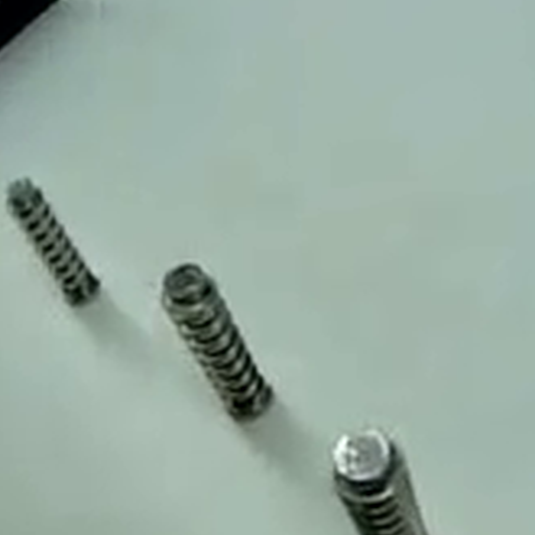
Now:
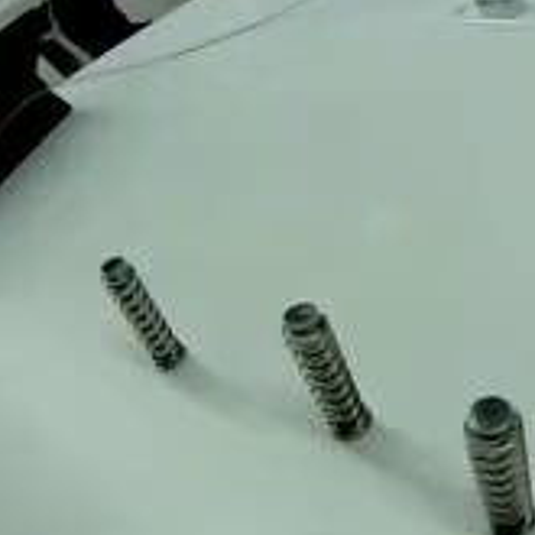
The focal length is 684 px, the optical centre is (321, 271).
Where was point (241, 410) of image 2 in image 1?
[145, 363]
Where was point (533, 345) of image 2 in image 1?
[471, 339]
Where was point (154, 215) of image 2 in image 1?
[106, 124]
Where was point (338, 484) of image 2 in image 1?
[232, 474]
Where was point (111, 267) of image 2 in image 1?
[17, 190]
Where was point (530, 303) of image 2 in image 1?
[478, 286]
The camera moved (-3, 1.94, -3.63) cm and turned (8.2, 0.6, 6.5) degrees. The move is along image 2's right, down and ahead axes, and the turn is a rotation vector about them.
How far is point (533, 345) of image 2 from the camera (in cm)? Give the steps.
In image 1: (471, 339)
Lens distortion: too large to triangulate
Depth by eye ≈ 25.1 cm
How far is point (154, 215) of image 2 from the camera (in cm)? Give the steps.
In image 1: (106, 124)
Lens distortion: too large to triangulate
Depth by eye ≈ 42.7 cm
